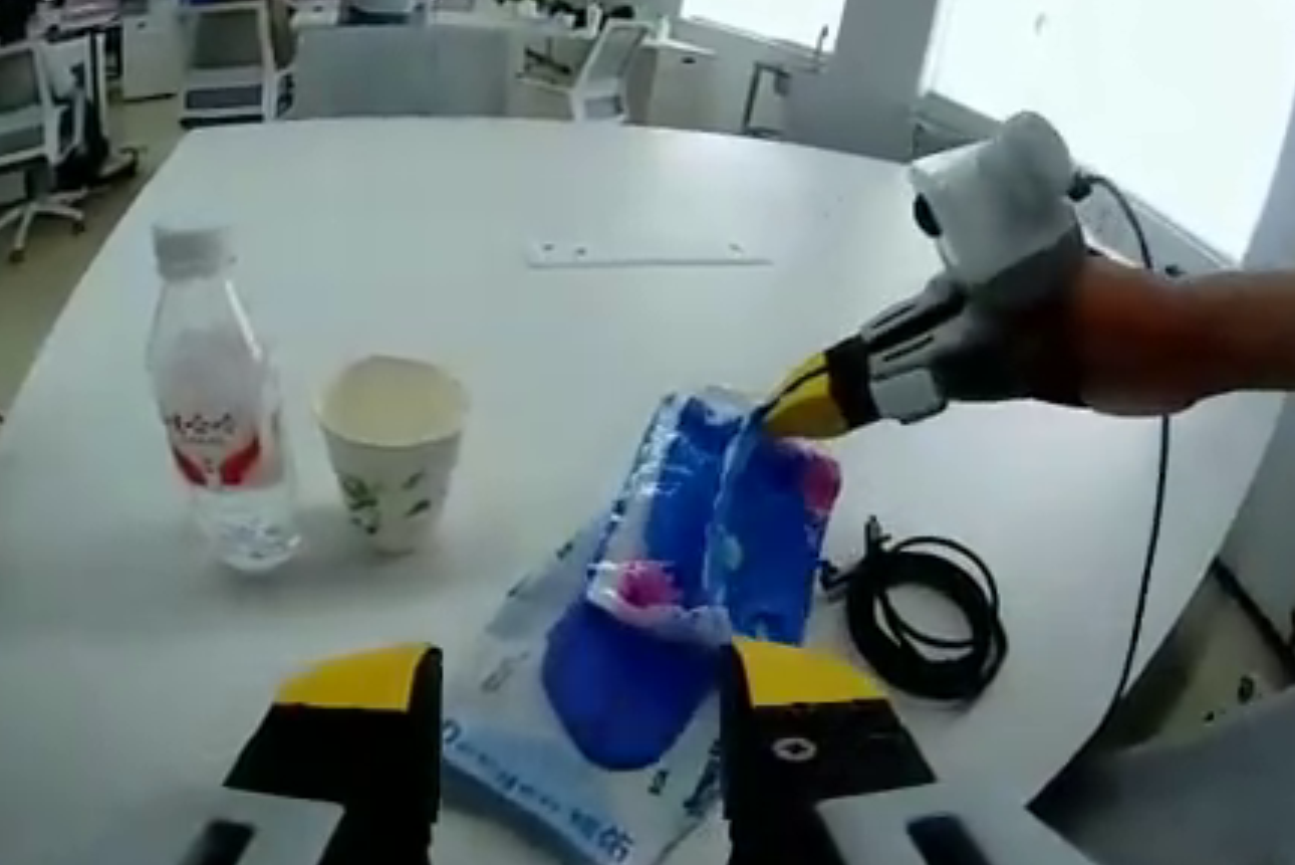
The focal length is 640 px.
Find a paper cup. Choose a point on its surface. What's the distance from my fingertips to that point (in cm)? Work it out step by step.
Where the fingertips would meet: at (569, 617), depth ≈ 12.4 cm
Paper cup: at (393, 414), depth ≈ 30.2 cm
Ahead = object depth − fingertip depth = 30.2 − 12.4 = 17.8 cm
Right of the fingertips ≈ -9.0 cm
Down from the fingertips ≈ -3.0 cm
Straight-line distance = √(ahead² + right² + down²) = √(17.8² + (-9.0)² + (-3.0)²) = 20.2 cm
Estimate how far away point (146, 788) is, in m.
0.17
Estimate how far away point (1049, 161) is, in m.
0.19
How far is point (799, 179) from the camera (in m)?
1.06
